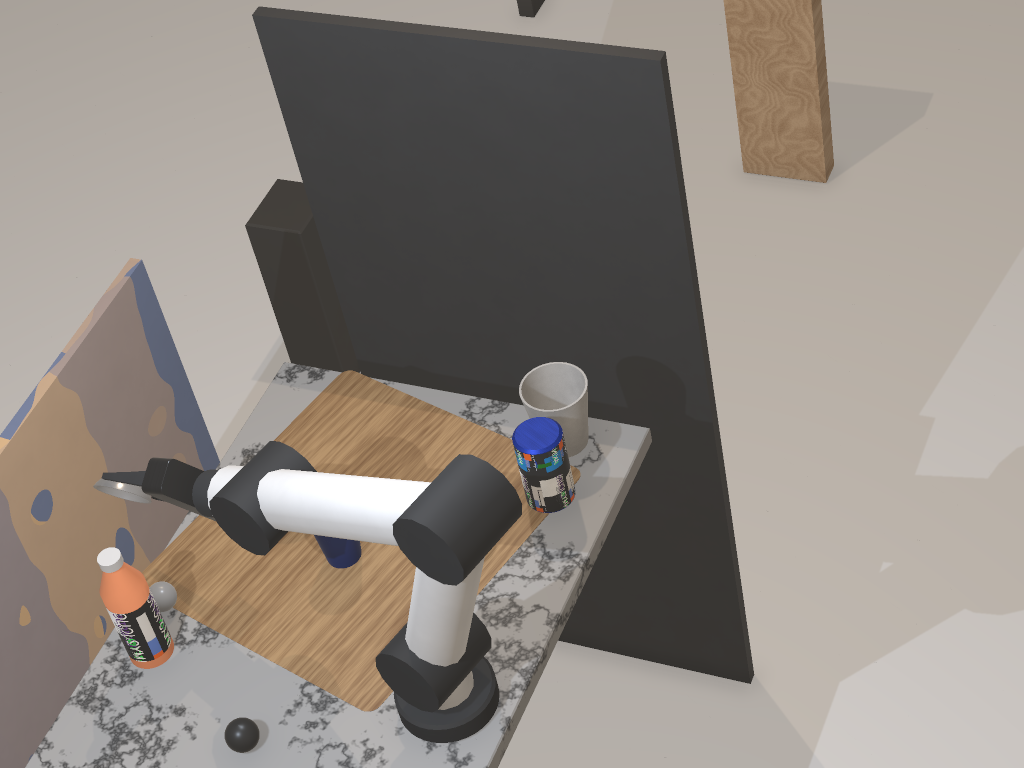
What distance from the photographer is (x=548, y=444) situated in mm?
2733

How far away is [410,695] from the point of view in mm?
2547

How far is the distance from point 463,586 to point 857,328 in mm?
1936

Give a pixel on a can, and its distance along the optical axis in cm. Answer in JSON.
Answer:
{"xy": [544, 464], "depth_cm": 274.4}

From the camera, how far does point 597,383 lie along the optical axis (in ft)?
10.38

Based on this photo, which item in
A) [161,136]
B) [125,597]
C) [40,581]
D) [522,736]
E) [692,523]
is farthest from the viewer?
[161,136]

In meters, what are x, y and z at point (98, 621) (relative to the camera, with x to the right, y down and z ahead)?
(-0.605, 0.348, 3.135)

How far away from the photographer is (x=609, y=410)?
319.7cm

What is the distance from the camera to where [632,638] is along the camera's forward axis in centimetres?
360.6

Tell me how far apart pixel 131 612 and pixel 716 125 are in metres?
2.31

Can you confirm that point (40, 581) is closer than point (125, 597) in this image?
No

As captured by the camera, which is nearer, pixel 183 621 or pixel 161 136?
pixel 183 621

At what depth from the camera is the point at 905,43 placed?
4708 mm

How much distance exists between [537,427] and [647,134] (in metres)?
0.40

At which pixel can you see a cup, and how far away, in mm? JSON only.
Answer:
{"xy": [559, 400], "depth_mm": 2898}

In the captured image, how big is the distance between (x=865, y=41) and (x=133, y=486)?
8.188 feet

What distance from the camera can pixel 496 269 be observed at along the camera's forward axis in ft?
10.06

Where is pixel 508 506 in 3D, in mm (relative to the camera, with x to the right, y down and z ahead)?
(-4, 130, 2273)

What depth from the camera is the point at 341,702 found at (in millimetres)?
2652
